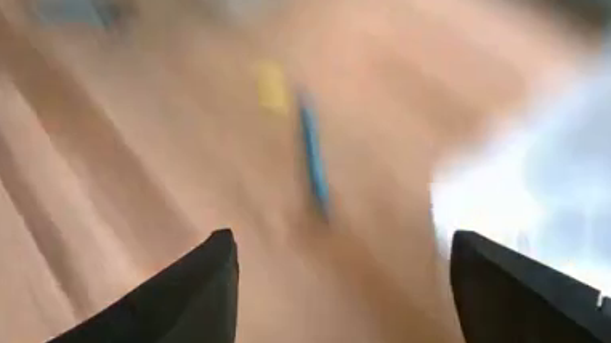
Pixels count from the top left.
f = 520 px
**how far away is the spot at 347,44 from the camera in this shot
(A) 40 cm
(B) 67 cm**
(A) 40 cm

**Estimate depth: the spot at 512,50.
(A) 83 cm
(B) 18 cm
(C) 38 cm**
(C) 38 cm

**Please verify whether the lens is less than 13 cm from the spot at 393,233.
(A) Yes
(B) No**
(B) No

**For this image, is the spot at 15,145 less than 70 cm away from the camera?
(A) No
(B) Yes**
(B) Yes

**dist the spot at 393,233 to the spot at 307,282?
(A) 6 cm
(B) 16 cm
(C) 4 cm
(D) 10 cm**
(A) 6 cm

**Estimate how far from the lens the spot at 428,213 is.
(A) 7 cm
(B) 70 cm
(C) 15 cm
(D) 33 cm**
(D) 33 cm

